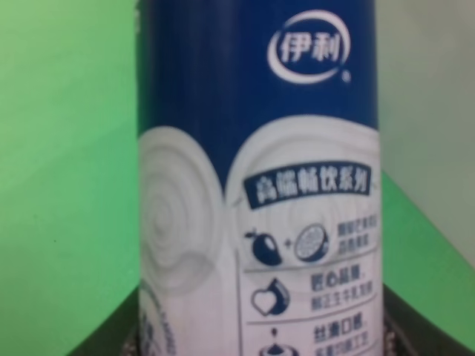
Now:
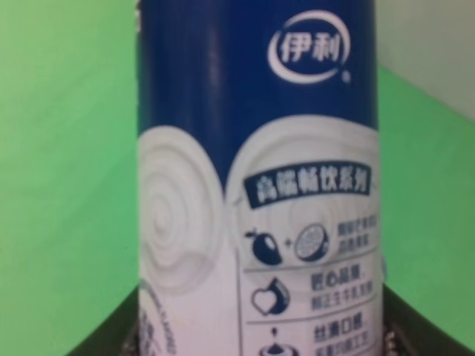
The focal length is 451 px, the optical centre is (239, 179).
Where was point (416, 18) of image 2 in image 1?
[386, 92]
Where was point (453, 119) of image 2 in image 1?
[394, 190]
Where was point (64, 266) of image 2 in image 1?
out of view
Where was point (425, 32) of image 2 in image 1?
[390, 107]
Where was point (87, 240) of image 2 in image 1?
[18, 220]
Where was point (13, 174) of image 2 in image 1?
out of view
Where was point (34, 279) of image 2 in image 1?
out of view
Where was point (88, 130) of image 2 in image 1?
[50, 109]
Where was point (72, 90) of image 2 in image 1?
[44, 64]
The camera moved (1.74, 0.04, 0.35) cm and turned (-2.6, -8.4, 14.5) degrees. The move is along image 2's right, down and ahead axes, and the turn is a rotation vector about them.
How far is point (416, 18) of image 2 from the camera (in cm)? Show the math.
In image 1: (386, 92)
Lens distortion: small
Corrected for the turn = (386, 92) rotated by (2.6, 8.4, -14.5) degrees = (433, 20)
Disparity in x = 433 - 416 = 17 px
Pixels from centre = 433 - 239 = 194 px
Depth = (focal length * move right - pixels from centre * move ahead) / disparity = (451 * 1.74 - 194 * 0.35) / 17 = (784.74 - 67.9) / 17 = 716.84 / 17 = 42.2 cm
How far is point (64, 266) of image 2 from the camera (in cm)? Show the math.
In image 1: out of view, so can't triangulate
Depth ≈ 35.6 cm
